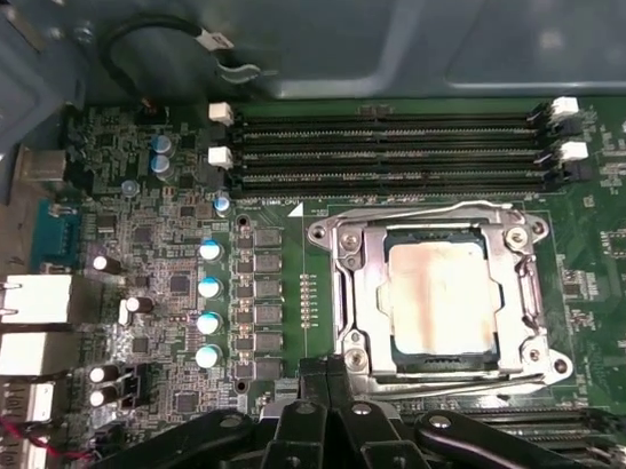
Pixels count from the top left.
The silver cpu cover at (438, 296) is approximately 3.2 inches in width.
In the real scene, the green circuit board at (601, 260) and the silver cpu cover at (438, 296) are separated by 3.0 inches, point to point.
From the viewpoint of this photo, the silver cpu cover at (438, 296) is 7.0 inches away.
